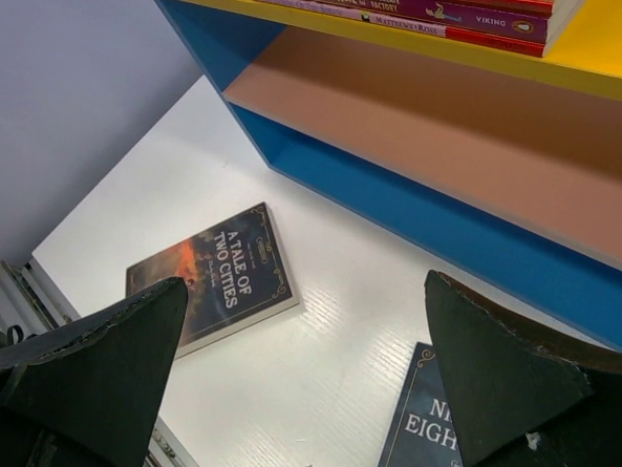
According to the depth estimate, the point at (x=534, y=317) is 37.5 centimetres from the camera.
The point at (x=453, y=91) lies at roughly 34.6 centimetres from the camera.
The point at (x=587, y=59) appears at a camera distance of 16.4 centimetres.
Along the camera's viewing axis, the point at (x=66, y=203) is 71.0 centimetres out.
